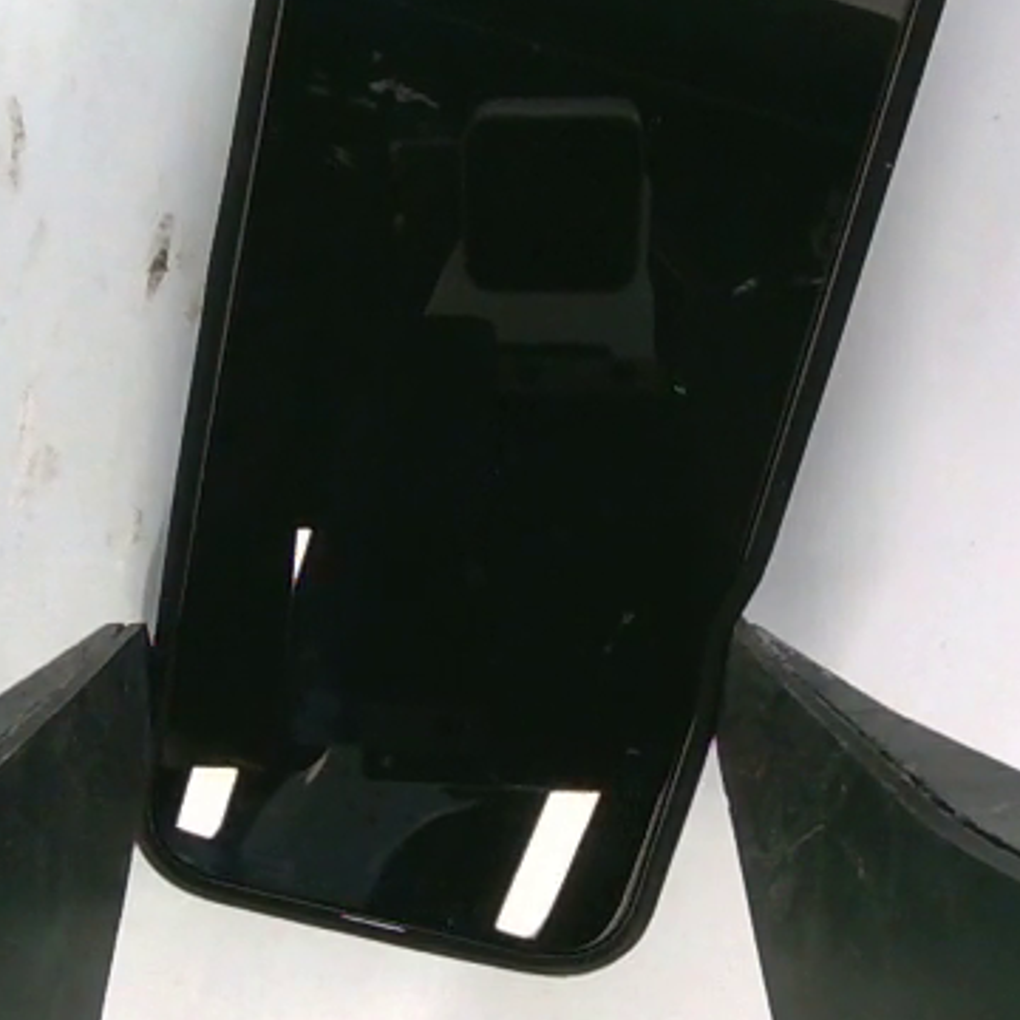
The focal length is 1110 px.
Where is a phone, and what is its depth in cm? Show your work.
Position in the image: (579, 86)
Endpoints: (205, 307), (807, 416)
Size in pixels = sqrt((807 - 205)^2 + (416 - 307)^2) = 612 px
Physical size: about 8.0 cm
Distance = focal length * physical size / size in pixels = 1110 * 8.0 / 612 = 14.5 cm
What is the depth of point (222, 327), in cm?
14.1
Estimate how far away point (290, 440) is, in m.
0.145
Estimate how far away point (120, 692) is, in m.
0.129
